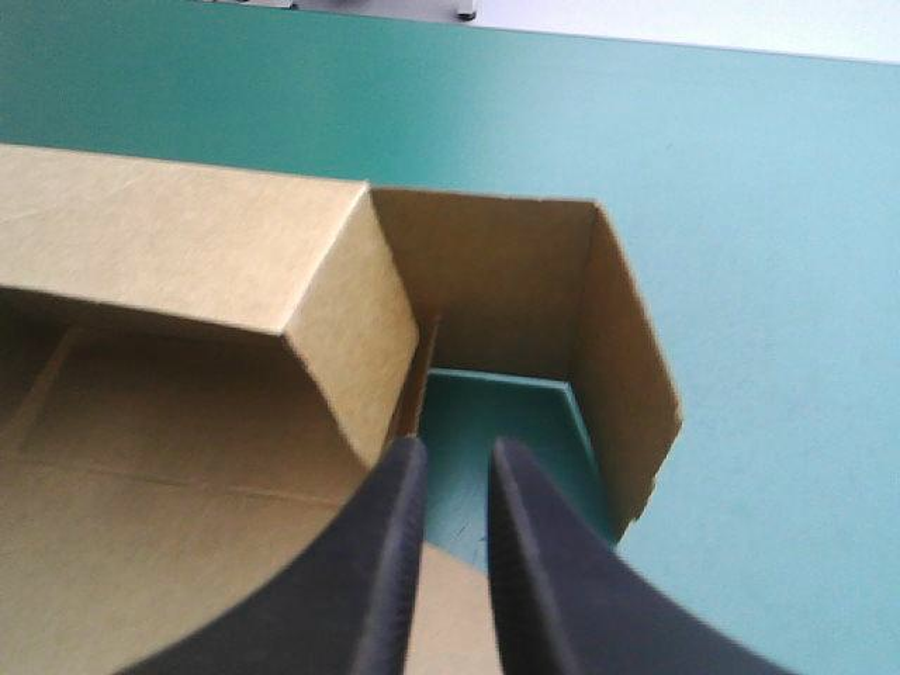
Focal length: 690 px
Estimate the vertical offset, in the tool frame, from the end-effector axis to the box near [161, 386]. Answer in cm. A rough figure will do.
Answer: Down 13 cm
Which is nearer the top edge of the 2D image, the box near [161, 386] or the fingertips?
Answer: The box near [161, 386]
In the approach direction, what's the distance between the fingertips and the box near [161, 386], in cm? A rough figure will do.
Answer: About 30 cm
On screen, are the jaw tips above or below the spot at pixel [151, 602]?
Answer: Above
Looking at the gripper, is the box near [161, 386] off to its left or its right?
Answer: Left
